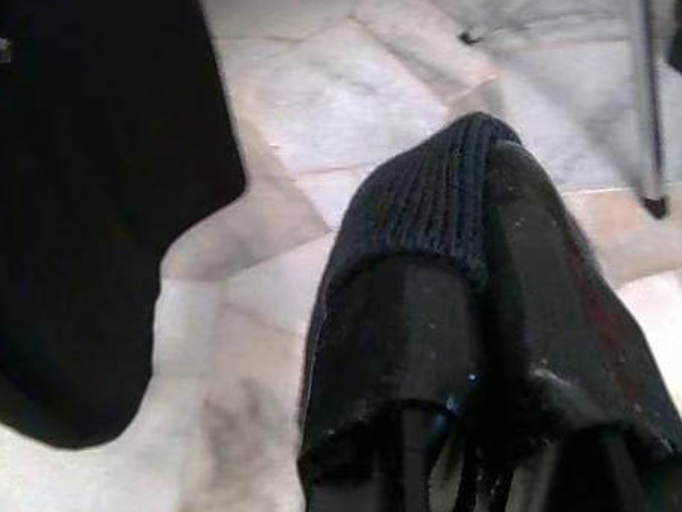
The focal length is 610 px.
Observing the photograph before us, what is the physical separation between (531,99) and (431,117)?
0.16m

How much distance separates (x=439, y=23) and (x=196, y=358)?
0.66m

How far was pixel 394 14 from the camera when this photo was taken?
1.02 meters

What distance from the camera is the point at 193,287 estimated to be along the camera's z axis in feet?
2.71

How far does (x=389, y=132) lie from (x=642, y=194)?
0.37m

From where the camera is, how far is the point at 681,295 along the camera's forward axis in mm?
777

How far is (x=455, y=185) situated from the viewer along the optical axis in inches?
2.73

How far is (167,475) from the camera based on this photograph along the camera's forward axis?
0.72 metres

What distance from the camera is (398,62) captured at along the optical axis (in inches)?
38.20

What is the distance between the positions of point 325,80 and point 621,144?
463 millimetres

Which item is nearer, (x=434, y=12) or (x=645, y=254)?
(x=645, y=254)

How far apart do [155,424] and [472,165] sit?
0.74 meters

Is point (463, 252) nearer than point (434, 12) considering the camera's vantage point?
Yes

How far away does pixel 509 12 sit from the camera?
100.2 cm

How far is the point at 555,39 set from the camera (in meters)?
0.97

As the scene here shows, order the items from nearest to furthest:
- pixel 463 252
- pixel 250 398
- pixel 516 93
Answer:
pixel 463 252
pixel 250 398
pixel 516 93

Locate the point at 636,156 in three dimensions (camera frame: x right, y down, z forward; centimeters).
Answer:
(43.3, -14.5, 86.5)

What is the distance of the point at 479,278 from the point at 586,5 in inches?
43.91

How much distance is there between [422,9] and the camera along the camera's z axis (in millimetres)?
1021

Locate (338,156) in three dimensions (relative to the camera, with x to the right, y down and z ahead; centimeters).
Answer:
(-0.2, -14.6, 89.7)

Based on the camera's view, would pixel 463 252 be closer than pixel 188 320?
Yes

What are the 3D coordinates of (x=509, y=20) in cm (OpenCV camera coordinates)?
(28.6, -39.8, 99.7)

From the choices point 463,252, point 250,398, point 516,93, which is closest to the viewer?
point 463,252
